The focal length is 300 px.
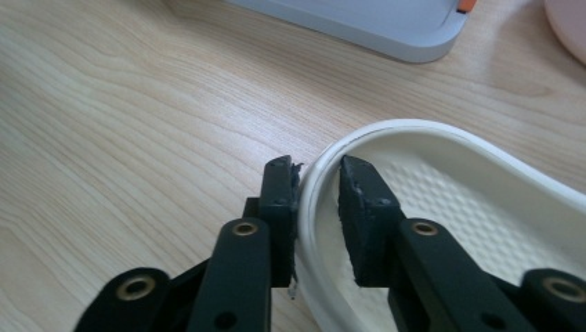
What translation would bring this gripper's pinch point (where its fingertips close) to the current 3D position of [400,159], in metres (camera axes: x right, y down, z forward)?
(0.033, -0.009, 0.004)

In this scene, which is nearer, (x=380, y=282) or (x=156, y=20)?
(x=380, y=282)

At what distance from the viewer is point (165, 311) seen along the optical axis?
5.4cm

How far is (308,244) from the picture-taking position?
8.9 centimetres

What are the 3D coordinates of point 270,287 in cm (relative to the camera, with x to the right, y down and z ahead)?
(-0.4, 2.2, 5.5)

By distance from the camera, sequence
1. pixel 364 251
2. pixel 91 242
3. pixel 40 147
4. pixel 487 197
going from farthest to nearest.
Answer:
pixel 40 147
pixel 91 242
pixel 487 197
pixel 364 251

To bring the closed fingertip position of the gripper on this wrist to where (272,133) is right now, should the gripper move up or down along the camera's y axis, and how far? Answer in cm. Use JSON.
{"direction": "up", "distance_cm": 2.4}

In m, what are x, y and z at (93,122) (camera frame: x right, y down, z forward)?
(-0.125, -0.027, 0.188)

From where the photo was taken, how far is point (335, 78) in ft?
0.57

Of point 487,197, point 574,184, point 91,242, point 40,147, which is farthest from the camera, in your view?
point 40,147

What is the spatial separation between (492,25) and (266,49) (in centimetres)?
13.2

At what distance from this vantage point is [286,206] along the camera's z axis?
75 millimetres

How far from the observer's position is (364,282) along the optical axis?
77mm

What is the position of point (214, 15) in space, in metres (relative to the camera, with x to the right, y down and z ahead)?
(-0.053, -0.103, 0.205)

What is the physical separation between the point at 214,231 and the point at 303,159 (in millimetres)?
58

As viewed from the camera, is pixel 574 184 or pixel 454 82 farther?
pixel 454 82

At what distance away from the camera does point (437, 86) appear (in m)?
0.16

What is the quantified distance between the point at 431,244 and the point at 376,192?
0.02 m

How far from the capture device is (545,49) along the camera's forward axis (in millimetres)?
160

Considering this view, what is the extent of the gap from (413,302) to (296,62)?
0.15 meters

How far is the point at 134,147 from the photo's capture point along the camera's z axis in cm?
17.6

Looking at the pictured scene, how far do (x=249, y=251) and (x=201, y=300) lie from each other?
1.5cm

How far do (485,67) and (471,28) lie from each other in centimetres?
2.8

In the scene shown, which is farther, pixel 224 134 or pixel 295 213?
pixel 224 134

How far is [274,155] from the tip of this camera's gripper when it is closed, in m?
0.05

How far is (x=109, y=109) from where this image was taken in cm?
18.9

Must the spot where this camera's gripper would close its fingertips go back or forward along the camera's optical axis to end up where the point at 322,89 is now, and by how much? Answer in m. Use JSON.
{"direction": "forward", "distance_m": 0.059}
